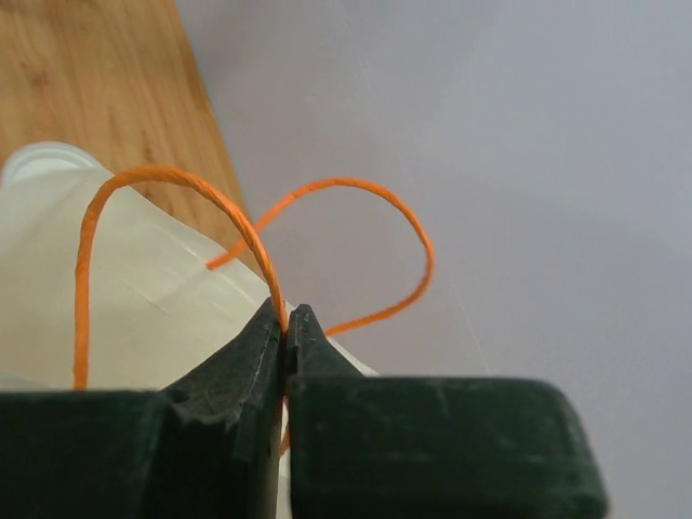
point <483, 37> distance from viewpoint: 0.468 m
viewer distance to point <444, 338>: 0.520 m
point <414, 24> camera distance: 0.500 m
point <596, 234> depth estimate: 0.438 m
point <52, 150> distance to camera: 0.400 m
3D dist point <488, 345> to point <596, 234>: 0.149 m
